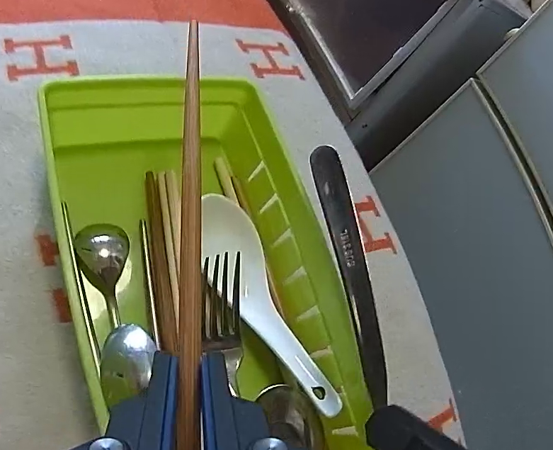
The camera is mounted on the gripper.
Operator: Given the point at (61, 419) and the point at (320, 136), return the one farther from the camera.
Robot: point at (320, 136)
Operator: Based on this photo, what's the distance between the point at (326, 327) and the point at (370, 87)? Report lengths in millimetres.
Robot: 580
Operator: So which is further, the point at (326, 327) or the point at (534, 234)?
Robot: point at (534, 234)
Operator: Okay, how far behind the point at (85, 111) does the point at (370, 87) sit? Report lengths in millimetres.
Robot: 497
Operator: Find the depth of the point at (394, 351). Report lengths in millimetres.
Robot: 255
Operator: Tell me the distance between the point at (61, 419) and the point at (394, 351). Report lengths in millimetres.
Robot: 192
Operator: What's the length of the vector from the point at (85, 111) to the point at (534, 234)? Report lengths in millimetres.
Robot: 537
